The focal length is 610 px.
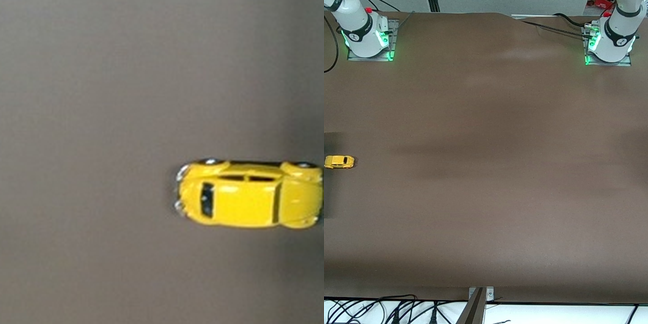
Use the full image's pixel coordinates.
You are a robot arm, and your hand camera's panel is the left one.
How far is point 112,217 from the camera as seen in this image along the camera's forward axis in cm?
47.1

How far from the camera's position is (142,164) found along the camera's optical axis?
1.506 feet

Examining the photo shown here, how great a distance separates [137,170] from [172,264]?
8.1cm

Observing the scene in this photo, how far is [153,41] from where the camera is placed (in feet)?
1.428

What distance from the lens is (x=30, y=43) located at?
440 millimetres

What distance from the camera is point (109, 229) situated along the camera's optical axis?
47.4 cm

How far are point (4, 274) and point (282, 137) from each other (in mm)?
243

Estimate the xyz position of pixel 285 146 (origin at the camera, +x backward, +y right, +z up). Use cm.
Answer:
(-45.0, 9.2, 1.1)

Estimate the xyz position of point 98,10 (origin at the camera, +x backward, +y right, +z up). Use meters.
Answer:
(-0.432, -0.043, 0.104)

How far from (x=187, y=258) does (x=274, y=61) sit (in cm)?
16.4

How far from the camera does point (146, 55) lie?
43.8cm

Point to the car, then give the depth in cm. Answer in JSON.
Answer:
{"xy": [249, 196], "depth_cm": 43.1}

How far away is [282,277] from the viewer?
47.7cm

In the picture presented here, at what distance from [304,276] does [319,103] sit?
0.138 meters

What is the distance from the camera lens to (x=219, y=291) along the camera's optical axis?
0.483 metres

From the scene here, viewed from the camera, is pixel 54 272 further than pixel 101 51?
Yes
